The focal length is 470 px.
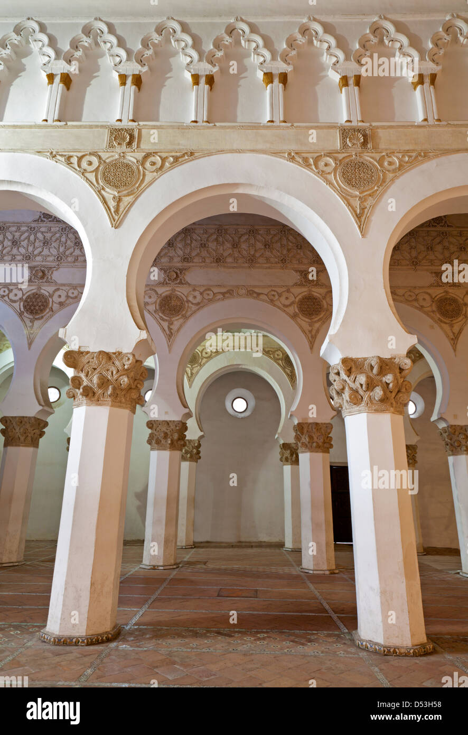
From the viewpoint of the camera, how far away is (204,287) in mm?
8094

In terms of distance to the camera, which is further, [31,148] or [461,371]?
[461,371]

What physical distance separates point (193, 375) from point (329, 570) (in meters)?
5.31

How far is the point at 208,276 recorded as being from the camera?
8133 millimetres

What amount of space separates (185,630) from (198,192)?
411 cm

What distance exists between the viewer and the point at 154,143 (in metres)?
4.93

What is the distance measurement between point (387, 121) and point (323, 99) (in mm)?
739

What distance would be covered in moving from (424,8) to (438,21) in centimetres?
20

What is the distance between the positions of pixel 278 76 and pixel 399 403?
3.74m

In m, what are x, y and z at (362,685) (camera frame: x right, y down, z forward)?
(0.80, 1.98, 2.97)

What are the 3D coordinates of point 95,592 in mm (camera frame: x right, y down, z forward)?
(-1095, 1775, 3750)

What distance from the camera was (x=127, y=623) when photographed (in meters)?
4.28

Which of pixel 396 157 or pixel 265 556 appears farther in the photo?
pixel 265 556

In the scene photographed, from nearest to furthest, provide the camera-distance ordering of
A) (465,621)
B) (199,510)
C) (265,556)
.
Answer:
(465,621)
(265,556)
(199,510)

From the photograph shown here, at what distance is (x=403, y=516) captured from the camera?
385 cm

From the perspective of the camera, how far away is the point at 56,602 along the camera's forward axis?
3.76m

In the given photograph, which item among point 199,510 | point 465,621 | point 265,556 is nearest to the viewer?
point 465,621

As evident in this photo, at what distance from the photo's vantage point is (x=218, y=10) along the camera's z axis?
17.3 feet

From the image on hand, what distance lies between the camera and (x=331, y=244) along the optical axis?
4660 mm

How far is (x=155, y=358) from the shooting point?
8.13m

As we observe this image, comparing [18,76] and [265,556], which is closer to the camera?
[18,76]

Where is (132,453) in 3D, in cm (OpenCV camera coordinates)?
(-289, 246, 1351)

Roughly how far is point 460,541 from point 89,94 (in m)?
8.09
